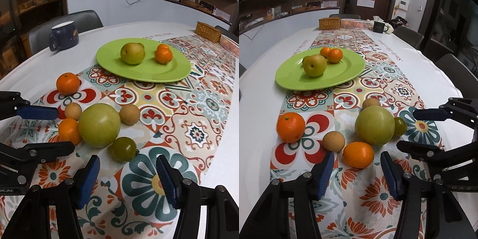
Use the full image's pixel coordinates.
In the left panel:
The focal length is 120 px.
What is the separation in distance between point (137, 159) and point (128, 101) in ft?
0.302

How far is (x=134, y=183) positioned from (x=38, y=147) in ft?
0.350

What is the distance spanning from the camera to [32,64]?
0.996 ft

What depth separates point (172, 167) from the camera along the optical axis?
13.5 cm

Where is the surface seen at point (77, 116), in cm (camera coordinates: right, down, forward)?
(-5.7, -0.4, 16.2)

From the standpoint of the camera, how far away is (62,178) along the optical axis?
0.129 metres

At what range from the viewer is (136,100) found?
196 millimetres

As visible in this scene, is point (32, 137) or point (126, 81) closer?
point (32, 137)

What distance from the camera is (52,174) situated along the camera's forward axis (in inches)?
5.15

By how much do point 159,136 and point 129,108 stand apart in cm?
5.5

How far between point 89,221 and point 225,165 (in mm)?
200

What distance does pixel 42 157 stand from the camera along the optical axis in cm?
9.2

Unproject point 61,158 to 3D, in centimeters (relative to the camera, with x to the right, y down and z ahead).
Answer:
(-7.5, 5.0, 14.4)

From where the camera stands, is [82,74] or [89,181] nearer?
[89,181]

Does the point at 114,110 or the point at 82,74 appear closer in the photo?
the point at 114,110

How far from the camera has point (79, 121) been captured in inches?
5.32

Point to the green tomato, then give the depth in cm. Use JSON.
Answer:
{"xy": [124, 149], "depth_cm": 12.6}

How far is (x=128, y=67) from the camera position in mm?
239
